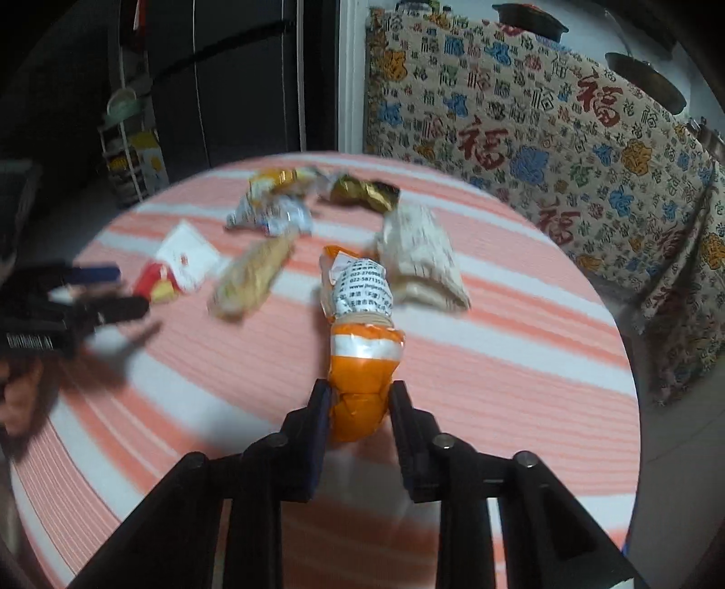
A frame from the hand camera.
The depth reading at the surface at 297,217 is twenty-five centimetres.
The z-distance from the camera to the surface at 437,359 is seventeen centimetres.
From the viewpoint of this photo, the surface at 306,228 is twenty-four centimetres away.
